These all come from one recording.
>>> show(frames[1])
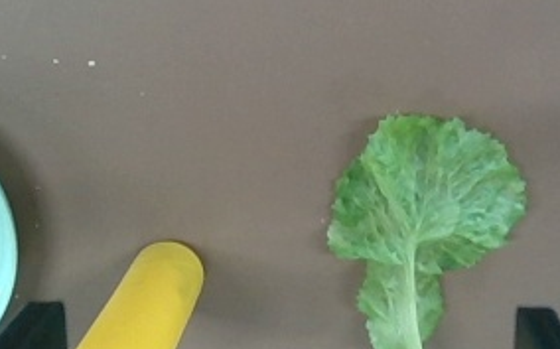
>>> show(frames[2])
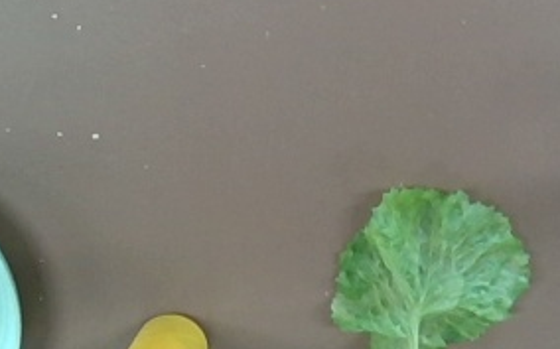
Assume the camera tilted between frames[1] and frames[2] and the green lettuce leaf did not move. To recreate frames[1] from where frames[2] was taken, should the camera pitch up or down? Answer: Down
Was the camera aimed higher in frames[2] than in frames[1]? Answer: Yes
